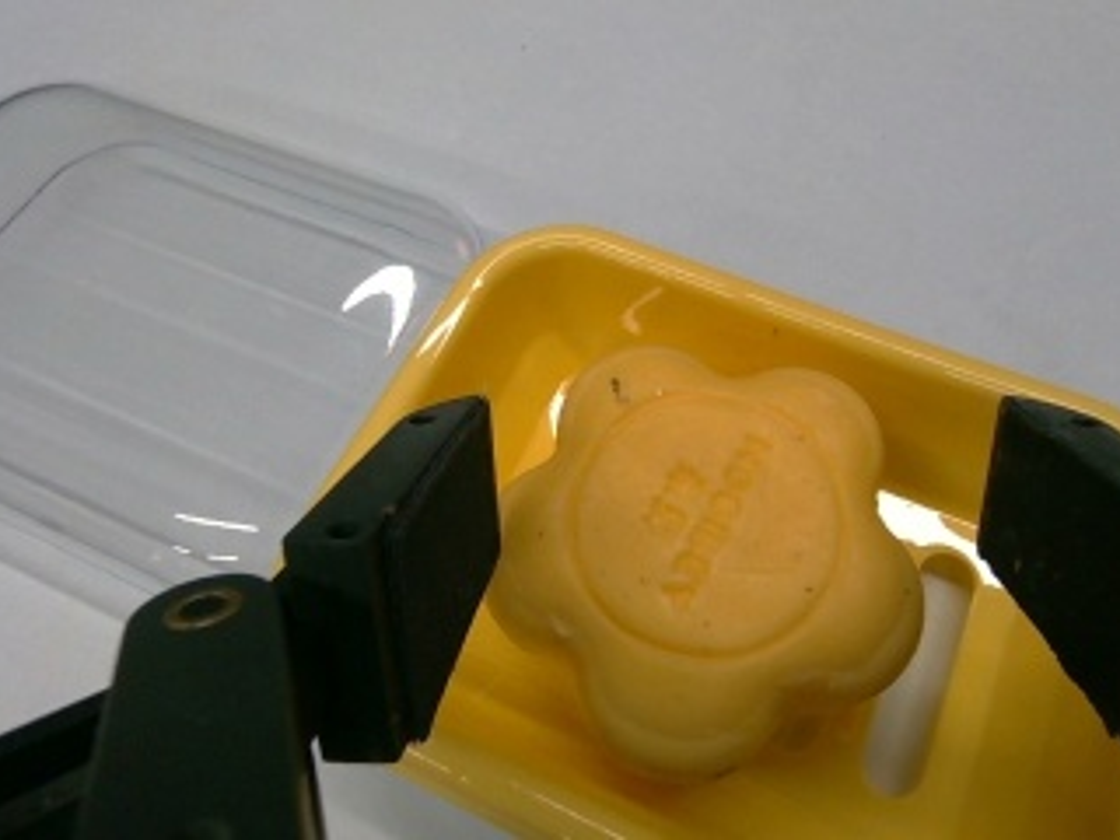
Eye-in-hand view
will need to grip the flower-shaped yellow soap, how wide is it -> Something like 5.8 cm.
